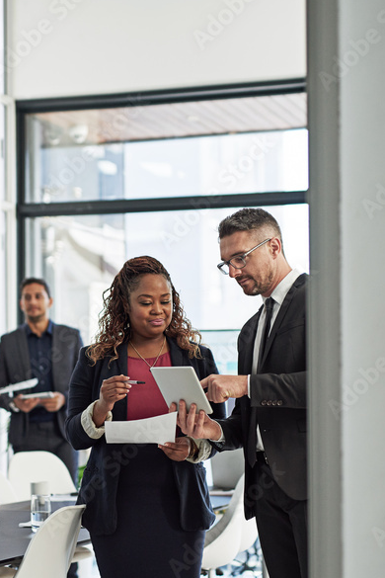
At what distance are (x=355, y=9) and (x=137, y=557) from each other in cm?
186

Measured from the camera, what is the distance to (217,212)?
7587mm

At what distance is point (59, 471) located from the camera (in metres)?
5.70

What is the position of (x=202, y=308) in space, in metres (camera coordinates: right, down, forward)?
(0.08, 0.15, 7.58)

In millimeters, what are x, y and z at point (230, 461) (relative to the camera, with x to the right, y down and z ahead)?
(224, 1016, 6020)

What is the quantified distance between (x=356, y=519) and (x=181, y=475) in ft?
3.74

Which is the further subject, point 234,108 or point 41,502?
point 234,108

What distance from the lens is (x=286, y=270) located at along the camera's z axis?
11.2 ft

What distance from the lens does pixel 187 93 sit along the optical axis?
25.1ft

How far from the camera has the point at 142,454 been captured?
132 inches

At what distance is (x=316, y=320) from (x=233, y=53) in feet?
17.7

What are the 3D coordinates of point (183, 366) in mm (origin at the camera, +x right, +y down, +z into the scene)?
(-31, 254, 3393)

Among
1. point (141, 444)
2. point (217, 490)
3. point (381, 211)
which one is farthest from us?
point (217, 490)

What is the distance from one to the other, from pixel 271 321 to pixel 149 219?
4.47 meters

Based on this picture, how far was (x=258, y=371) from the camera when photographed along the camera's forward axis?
3351 mm

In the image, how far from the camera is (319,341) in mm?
2283

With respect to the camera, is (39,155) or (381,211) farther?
(39,155)

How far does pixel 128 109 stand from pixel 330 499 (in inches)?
234

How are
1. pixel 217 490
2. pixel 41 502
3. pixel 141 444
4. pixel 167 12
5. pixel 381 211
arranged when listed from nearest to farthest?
pixel 381 211 → pixel 141 444 → pixel 41 502 → pixel 217 490 → pixel 167 12

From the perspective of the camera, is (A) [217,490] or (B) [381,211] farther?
(A) [217,490]

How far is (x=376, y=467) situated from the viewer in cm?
227

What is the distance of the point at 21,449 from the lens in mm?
6543

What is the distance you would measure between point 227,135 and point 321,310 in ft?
17.9
